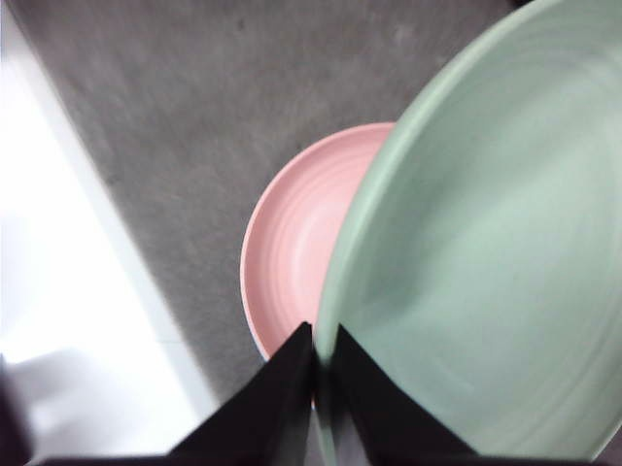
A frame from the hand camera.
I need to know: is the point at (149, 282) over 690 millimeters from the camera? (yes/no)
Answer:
No.
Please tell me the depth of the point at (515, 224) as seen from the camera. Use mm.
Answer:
149 millimeters.
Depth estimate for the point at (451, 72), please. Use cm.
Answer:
The point at (451, 72) sits about 9.8 centimeters away.
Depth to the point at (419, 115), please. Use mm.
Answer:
Estimated at 97 millimeters.
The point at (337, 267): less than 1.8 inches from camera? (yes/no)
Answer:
No.
